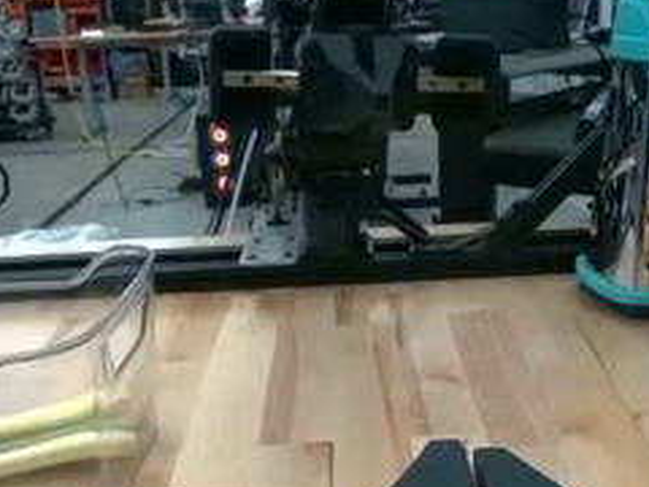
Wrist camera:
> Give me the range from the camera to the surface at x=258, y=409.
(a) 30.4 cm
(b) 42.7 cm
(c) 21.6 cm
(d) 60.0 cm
b
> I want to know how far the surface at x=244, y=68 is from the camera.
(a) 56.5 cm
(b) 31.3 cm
a
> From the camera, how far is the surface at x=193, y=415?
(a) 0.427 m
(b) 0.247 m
a
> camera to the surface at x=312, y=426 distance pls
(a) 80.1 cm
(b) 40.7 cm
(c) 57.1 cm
b
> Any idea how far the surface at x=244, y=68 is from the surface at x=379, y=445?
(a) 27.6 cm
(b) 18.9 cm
a
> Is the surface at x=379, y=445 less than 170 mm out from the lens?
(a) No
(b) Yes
a
